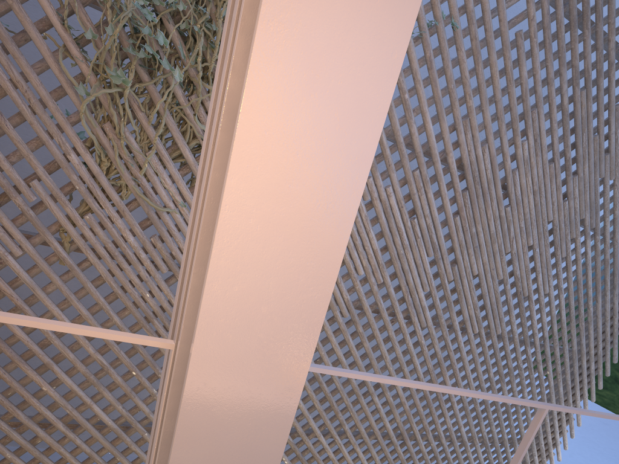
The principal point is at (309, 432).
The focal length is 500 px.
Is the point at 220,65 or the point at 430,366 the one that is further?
the point at 430,366

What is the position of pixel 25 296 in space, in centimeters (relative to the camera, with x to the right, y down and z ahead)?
(-178, -85, 312)

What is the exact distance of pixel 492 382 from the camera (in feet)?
10.8

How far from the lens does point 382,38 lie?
1.58 ft

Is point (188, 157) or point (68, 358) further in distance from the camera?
point (68, 358)

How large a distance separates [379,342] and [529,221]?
1.08 metres

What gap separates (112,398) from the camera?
7.16 feet

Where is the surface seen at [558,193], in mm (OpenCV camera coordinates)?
(1379, -1322, 2758)

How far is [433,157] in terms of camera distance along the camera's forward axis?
2316mm

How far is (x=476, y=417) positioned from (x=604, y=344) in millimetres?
1222

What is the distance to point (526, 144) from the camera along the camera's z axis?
8.20 feet

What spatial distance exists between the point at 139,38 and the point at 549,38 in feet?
6.09

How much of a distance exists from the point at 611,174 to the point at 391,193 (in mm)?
1525

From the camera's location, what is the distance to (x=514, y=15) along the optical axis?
10.9ft

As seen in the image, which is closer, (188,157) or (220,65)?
(220,65)

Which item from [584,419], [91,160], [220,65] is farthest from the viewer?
[584,419]

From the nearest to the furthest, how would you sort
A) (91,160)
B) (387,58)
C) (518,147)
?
1. (387,58)
2. (91,160)
3. (518,147)

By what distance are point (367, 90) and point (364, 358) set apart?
2.30 metres

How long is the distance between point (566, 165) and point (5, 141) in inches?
121

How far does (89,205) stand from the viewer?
5.89 ft

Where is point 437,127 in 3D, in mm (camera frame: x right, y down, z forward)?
(903, -2149, 3512)

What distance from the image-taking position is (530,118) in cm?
243

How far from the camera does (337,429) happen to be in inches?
116
